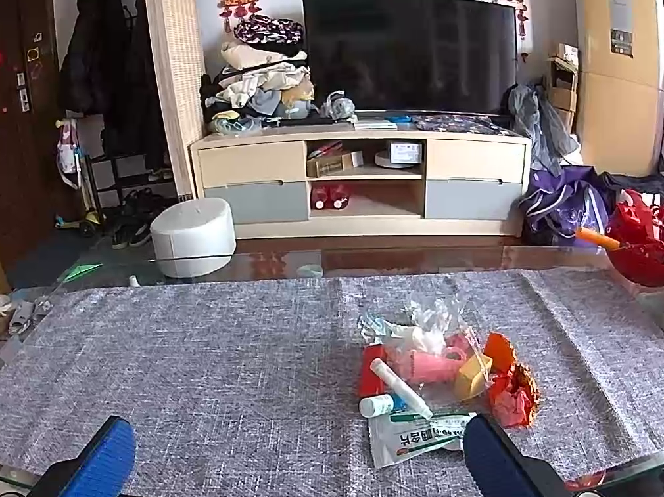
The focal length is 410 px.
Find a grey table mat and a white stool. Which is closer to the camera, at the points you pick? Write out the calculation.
Grey table mat: at (197, 381), depth ≈ 46.0 cm
White stool: at (191, 237), depth ≈ 135.9 cm
Compare the depths: 46.0 < 135.9
Closer to the camera: grey table mat
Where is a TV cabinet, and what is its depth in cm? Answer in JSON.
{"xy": [361, 176], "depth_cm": 167.1}
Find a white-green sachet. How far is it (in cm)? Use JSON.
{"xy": [416, 436], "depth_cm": 35.0}
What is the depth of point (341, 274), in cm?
66.3
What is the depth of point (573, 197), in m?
1.497
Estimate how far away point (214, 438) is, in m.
0.384
